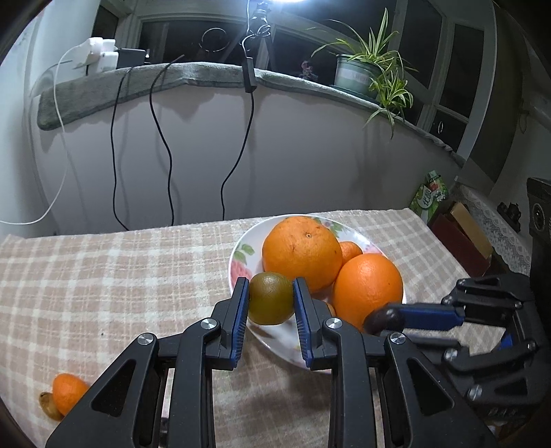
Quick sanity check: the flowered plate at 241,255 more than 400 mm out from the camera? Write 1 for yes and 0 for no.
0
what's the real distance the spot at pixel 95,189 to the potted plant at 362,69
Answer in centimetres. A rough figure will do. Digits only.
67
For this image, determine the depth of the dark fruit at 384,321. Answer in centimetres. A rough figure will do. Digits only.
10
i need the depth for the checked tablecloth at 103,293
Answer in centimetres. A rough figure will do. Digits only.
15
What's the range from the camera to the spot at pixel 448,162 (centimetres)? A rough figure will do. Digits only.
68
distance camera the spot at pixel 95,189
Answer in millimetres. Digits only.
315
